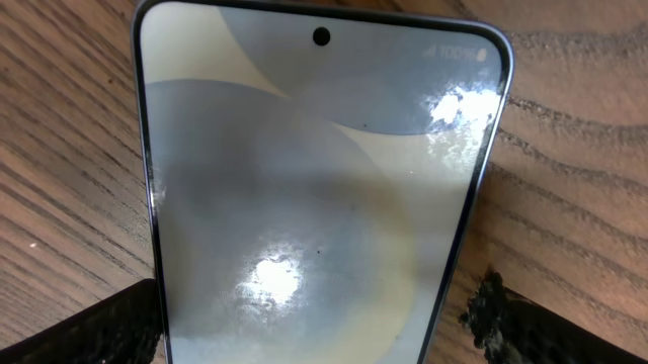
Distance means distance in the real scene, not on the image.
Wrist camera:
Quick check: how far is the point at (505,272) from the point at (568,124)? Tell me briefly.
Straight line: 42 mm.
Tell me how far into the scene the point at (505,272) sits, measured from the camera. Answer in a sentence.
The point at (505,272) sits about 90 mm away.
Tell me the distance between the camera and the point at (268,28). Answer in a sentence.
The depth is 66 mm.
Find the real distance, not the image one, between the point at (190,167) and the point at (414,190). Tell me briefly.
53 mm or so.
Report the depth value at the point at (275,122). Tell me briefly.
About 72 mm.
